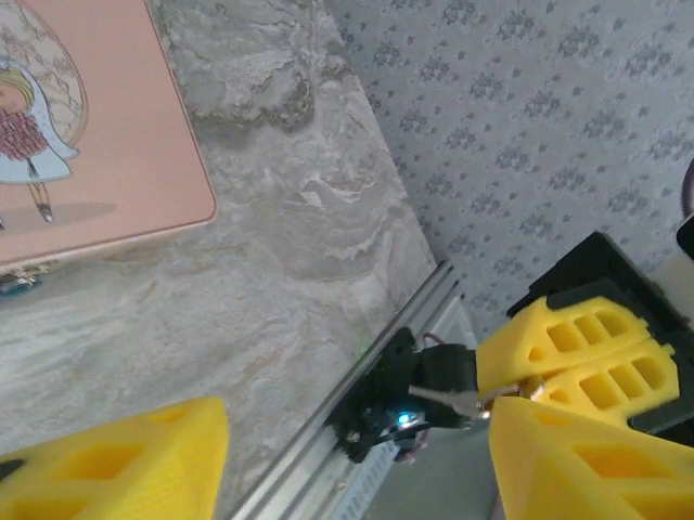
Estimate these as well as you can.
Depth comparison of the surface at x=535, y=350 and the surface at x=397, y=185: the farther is the surface at x=397, y=185.
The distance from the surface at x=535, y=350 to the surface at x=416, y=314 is 0.523 metres.
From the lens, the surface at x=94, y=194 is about 0.246 metres away.
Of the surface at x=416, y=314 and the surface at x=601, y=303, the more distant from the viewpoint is the surface at x=416, y=314.
